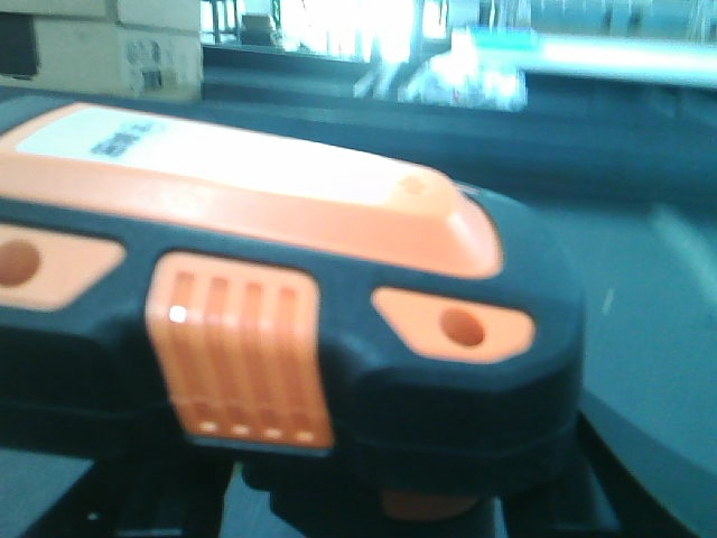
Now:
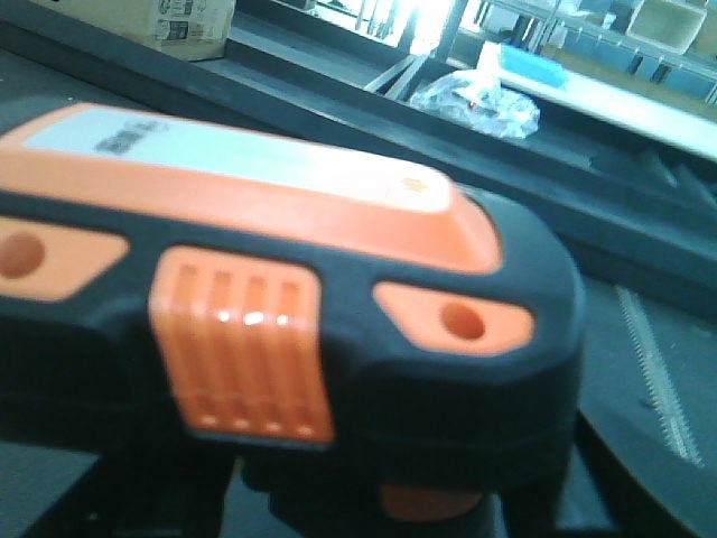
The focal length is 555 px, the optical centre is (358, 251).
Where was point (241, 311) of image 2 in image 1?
moved
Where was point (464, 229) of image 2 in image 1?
moved
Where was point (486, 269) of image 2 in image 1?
moved
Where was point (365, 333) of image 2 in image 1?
moved
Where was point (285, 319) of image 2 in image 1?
moved
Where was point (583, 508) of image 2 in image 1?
moved
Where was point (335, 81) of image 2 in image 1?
[315, 92]
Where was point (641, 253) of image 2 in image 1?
[667, 170]
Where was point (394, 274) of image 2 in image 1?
moved
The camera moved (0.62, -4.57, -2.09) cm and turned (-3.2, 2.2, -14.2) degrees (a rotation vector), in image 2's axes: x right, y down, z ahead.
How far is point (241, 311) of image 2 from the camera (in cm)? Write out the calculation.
Same point in image 1: it moved, so can't triangulate
Estimated depth ≈ 6.3 cm
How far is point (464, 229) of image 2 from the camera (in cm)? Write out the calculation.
Same point in image 1: it moved, so can't triangulate
Estimated depth ≈ 7.8 cm
